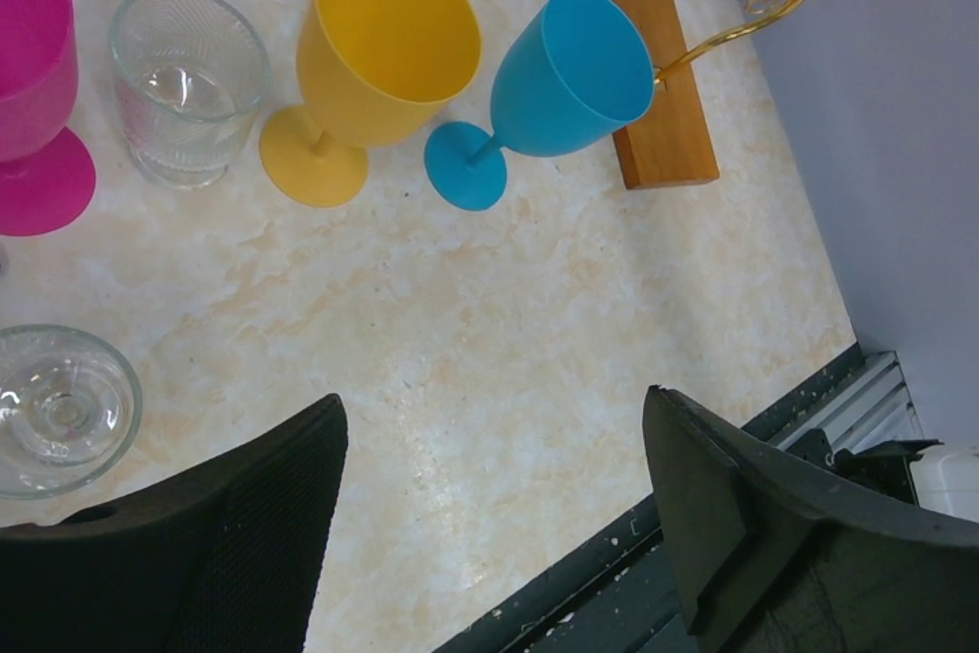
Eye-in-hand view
If the wrist rolled 180 degrees so the camera is upside down, would the pink goblet at column 8, row 137 show up to the right or left of the yellow goblet at column 389, row 51? Format: JSON

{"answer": "right"}

If someone pokes the right side of the pink goblet at column 8, row 137 from the camera's perspective, does it slide farther or closer with respect to the blue goblet at column 596, row 82? Format: JSON

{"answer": "farther"}

Taking x as the pixel column, increasing rightward, which object would argmin over x return: the blue goblet at column 596, row 82 or the yellow goblet at column 389, row 51? Format: JSON

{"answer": "the yellow goblet"}

Suppose you skip the blue goblet at column 596, row 82 except when it is nearer the camera than the pink goblet at column 8, row 137. Do you skip the blue goblet at column 596, row 82? Format: JSON

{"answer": "yes"}

If a lamp at the camera lit two equally pale objects, which would get less light, the pink goblet at column 8, row 137 or the yellow goblet at column 389, row 51? Format: JSON

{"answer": "the yellow goblet"}

